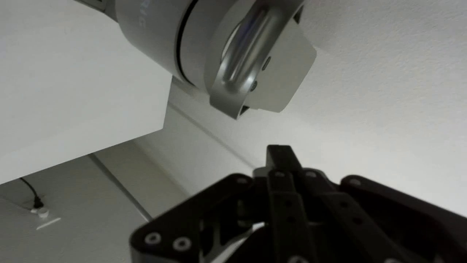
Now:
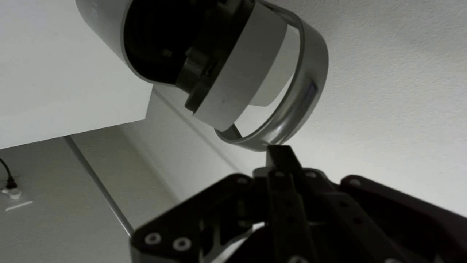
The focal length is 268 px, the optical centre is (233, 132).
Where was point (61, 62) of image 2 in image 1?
[88, 85]
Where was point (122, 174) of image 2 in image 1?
[141, 183]
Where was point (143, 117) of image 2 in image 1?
[161, 127]
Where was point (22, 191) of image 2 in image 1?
[49, 209]
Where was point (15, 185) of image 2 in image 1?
[42, 204]
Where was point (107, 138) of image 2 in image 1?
[122, 150]
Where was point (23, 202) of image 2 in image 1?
[51, 219]
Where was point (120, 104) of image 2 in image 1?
[141, 117]
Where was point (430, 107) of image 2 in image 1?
[437, 92]
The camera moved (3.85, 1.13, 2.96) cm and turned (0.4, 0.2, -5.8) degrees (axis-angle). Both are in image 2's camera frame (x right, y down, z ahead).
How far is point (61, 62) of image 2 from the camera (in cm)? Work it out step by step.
In image 1: (88, 85)
Lens distortion: small
With the camera's turn undone = (88, 85) rotated by (-0.4, -0.2, 5.8) degrees = (92, 72)
Parallax in x = 92 - 61 = 31 px
Pixels from centre = 92 - 233 = -141 px
Depth = (focal length × move right - pixels from centre × move ahead) / parallax = (268 × 3.85 - (-141) × 2.96) / 31 = (1031.8 - (-417.36)) / 31 = 1449.16 / 31 = 46.7 cm
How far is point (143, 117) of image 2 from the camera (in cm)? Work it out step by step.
In image 1: (161, 127)
Lens distortion: small
With the camera's turn undone = (161, 127) rotated by (-0.4, -0.2, 5.8) degrees = (161, 122)
Parallax in x = 161 - 143 = 18 px
Pixels from centre = 161 - 233 = -72 px
Depth = (focal length × move right - pixels from centre × move ahead) / parallax = (268 × 3.85 - (-72) × 2.96) / 18 = (1031.8 - (-213.12)) / 18 = 1244.92 / 18 = 69.2 cm
